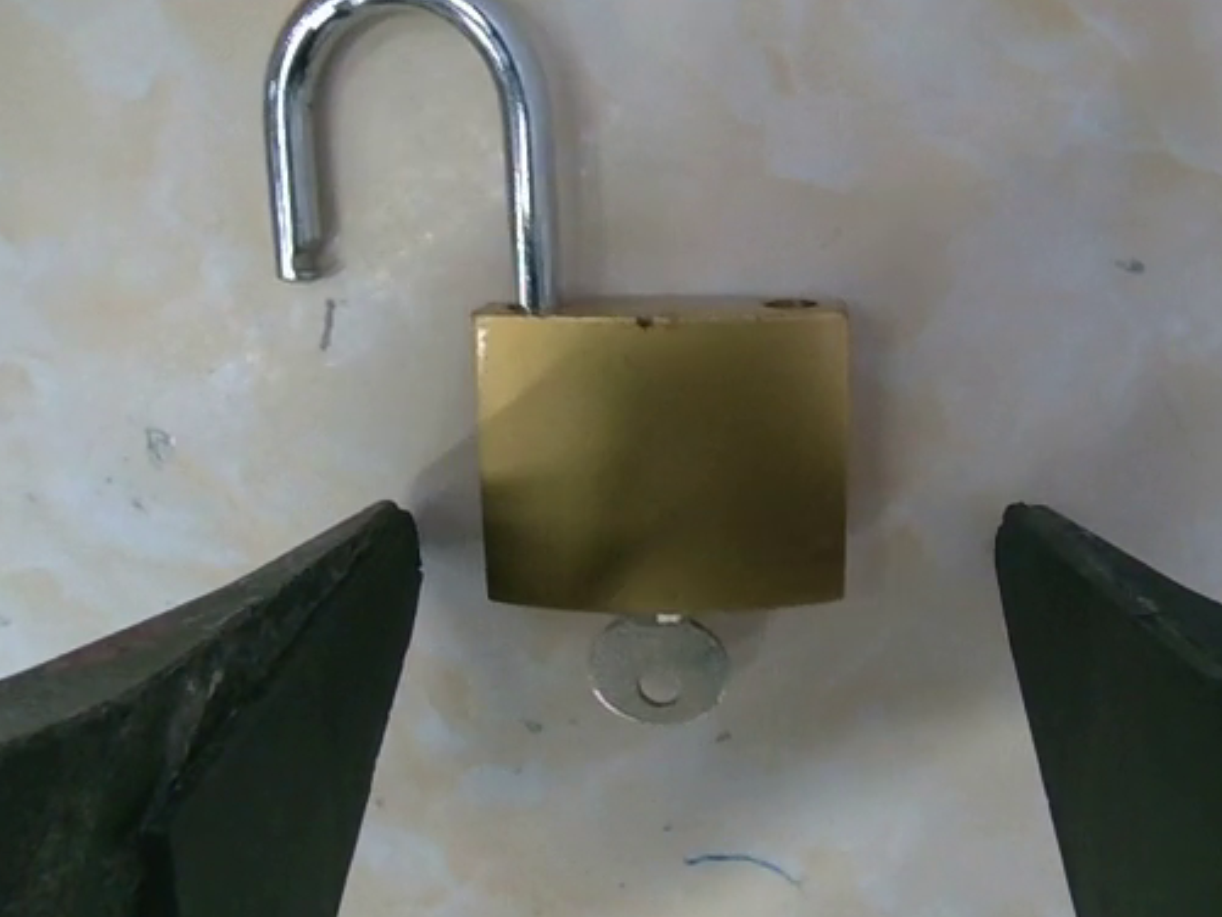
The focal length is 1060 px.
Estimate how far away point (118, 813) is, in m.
0.075
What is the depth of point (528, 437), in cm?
13.5
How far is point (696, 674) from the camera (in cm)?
15.4
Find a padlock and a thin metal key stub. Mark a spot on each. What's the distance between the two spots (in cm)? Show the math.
Padlock: at (659, 403), depth ≈ 13.2 cm
Thin metal key stub: at (659, 654), depth ≈ 15.3 cm
Offset in the image plane ≈ 3.7 cm
Depth offset = 15.3 - 13.2 = 2.1 cm
Distance = √(offset in the image plane² + depth offset²) = √(3.7² + 2.1²) = 4.3 cm
